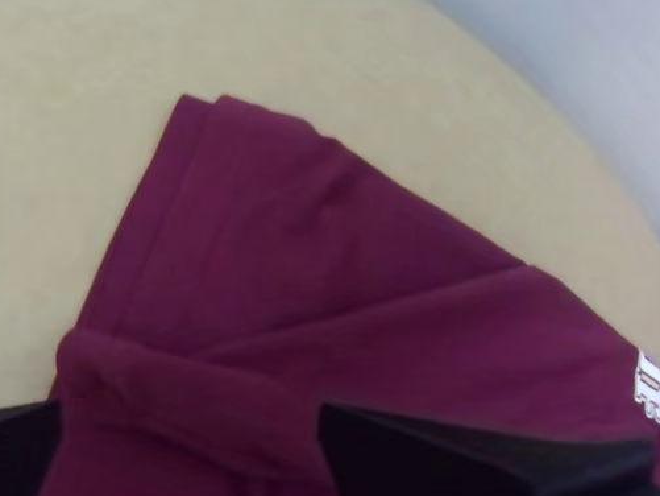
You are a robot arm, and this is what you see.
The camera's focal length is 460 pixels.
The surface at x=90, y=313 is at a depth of 16.0 cm.
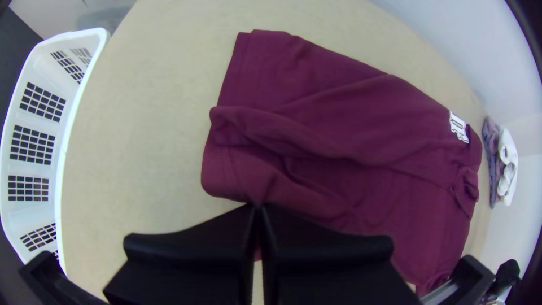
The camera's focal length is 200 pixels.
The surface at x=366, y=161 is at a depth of 19.6 cm.
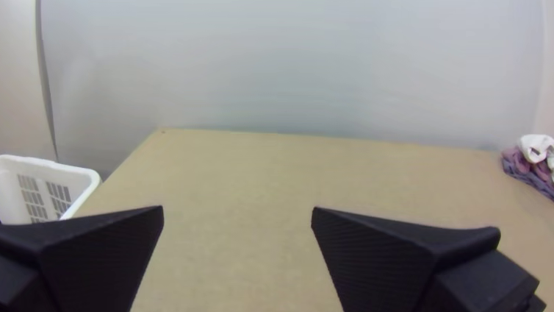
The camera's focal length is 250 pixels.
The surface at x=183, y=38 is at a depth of 49.4 cm.
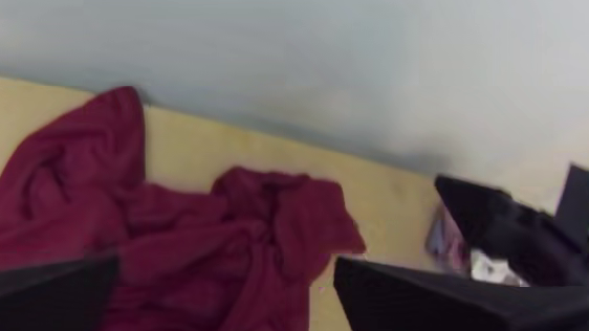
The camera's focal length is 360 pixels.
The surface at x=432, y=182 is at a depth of 70.4 cm.
